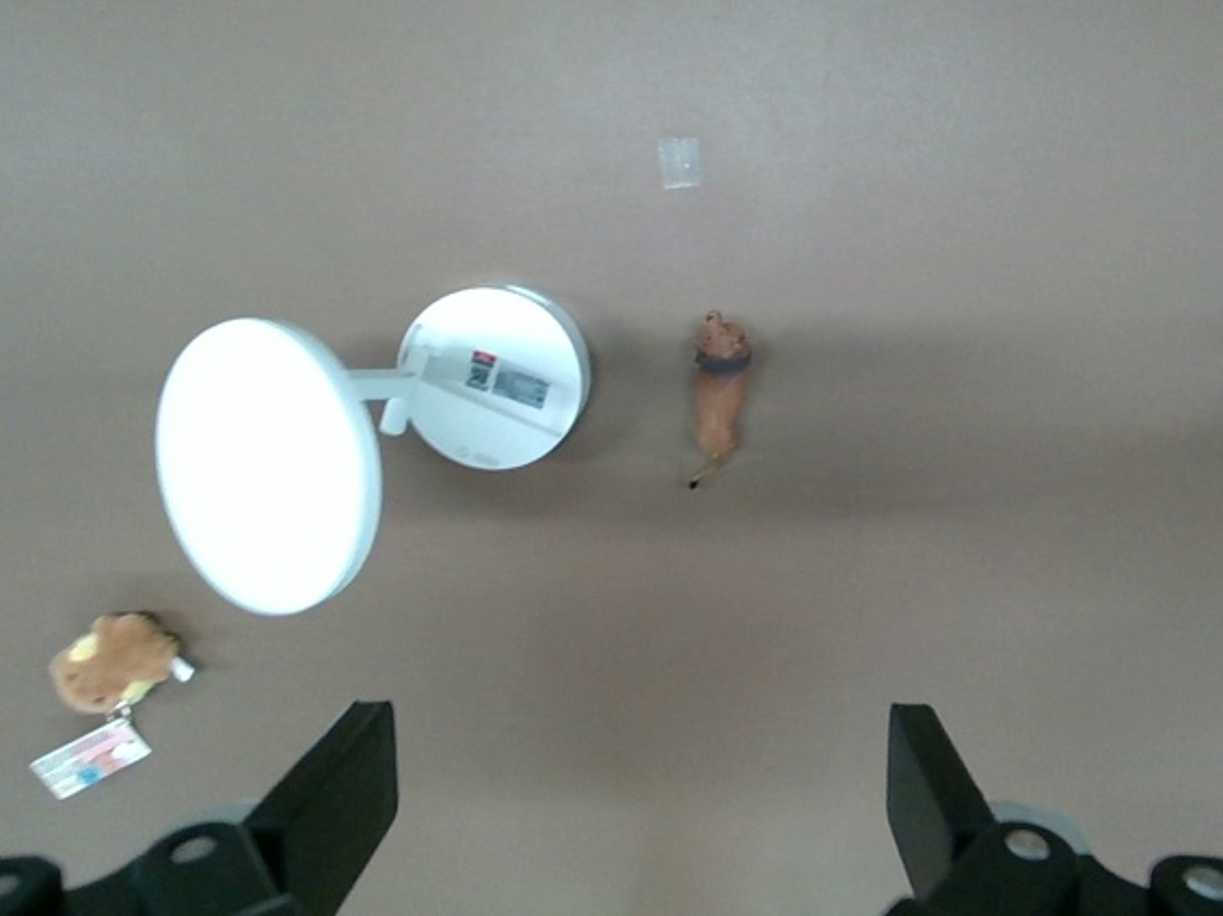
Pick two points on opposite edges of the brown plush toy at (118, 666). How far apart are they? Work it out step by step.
True span ≈ 6.6 cm
Edge pixels: (97, 621), (135, 703)
Span in pixels = √((135 − 97)² + (703 − 621)²) = 90 px
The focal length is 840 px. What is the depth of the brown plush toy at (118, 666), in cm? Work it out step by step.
Distance = focal length × true span ÷ span in pixels = 840 × 6.6 ÷ 90 = 61.6 cm
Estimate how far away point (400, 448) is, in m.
0.578
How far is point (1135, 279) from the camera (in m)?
0.529
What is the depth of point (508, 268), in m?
0.544
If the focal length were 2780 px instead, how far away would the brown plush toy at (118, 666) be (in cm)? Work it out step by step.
Distance = focal length × true span ÷ span in pixels = 2780 × 6.6 ÷ 90 = 203.9 cm
